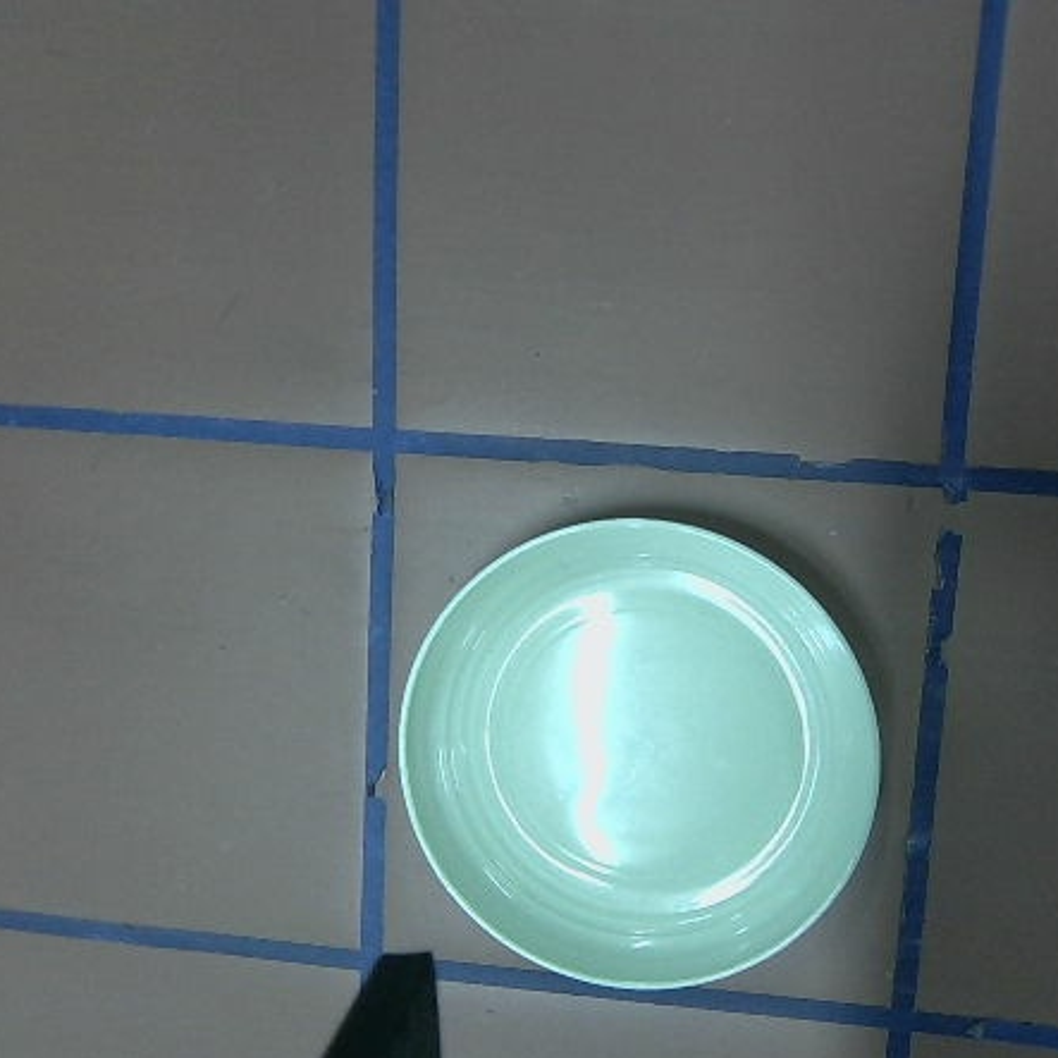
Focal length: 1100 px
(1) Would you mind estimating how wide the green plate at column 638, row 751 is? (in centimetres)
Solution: 20.5 cm, roughly.
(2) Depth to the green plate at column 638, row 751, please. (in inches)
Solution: Around 19.0 in.
